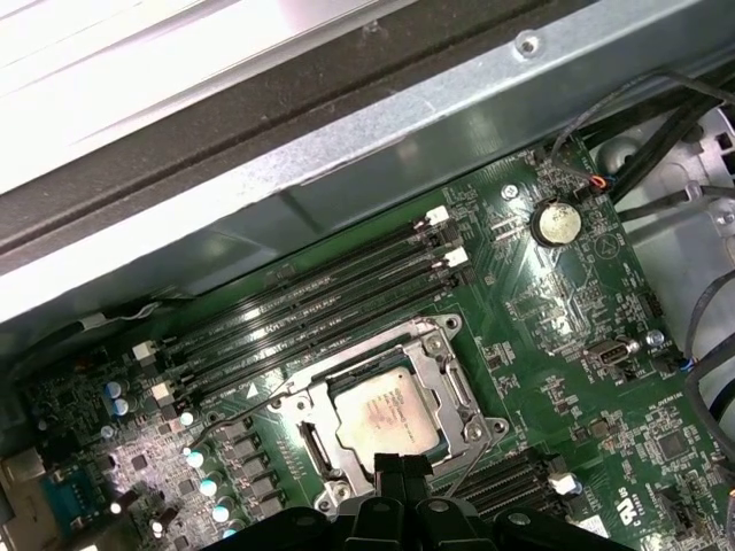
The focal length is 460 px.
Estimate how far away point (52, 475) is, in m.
0.217
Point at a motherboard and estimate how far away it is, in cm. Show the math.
Position in the image: (486, 320)
Edge pixels: (94, 348), (677, 349)
Span in pixels = √((677 - 94)² + (349 - 348)²) = 583 px
Real span ≈ 28.6 cm
Depth = focal length × real span / span in pixels = 460 × 28.6 / 583 = 22.6 cm
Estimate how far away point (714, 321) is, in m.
0.233
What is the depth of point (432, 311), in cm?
22.1
